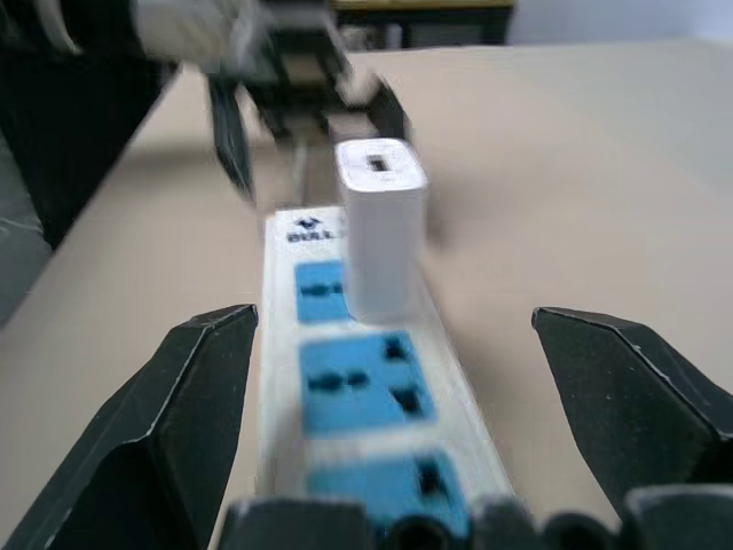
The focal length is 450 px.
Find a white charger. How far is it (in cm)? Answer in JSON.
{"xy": [383, 182], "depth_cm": 12.9}
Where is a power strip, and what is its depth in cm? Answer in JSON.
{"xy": [368, 403], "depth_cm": 11.8}
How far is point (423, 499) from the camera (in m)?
0.097
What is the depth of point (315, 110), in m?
0.257
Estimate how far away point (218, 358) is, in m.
0.077
